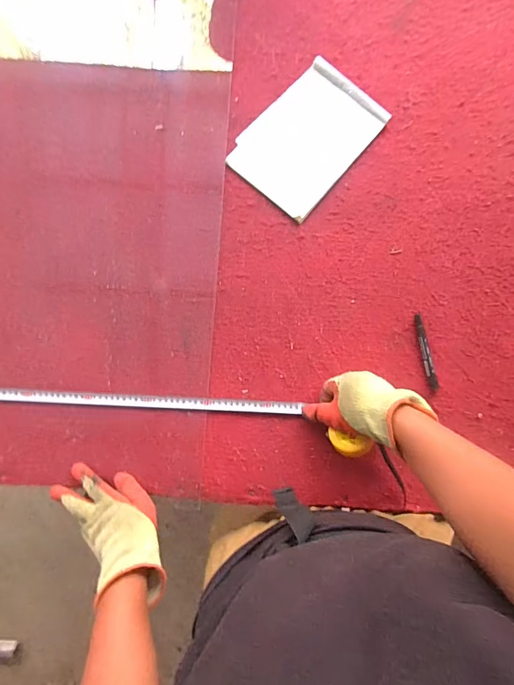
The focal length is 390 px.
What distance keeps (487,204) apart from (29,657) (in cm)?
195.9

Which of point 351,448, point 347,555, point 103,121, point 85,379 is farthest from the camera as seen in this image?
point 103,121

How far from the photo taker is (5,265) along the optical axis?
0.672m

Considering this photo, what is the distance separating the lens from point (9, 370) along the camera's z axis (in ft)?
2.096

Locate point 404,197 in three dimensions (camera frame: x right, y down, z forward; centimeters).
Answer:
(26.8, -26.3, 70.2)

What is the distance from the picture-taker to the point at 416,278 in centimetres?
67.7

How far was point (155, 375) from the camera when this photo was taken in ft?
2.127

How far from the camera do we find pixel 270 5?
746mm

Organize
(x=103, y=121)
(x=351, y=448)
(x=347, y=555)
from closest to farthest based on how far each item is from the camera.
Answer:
(x=347, y=555) → (x=351, y=448) → (x=103, y=121)

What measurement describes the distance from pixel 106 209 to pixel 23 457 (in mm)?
439

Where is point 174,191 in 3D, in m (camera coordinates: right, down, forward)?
(-0.147, -0.270, 0.690)

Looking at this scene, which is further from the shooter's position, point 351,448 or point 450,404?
point 450,404

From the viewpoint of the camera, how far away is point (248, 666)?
0.907 ft

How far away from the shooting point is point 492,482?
0.391m

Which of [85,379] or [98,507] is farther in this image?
[85,379]

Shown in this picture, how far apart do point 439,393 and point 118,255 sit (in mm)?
598

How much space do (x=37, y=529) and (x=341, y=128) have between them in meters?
1.667

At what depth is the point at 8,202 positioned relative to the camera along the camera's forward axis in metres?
0.681

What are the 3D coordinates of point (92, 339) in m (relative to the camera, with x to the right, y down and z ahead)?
(-0.278, -0.005, 0.651)

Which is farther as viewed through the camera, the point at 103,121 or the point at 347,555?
the point at 103,121

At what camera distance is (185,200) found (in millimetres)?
687

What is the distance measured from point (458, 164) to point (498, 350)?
1.135 feet

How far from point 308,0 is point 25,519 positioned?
1.804m
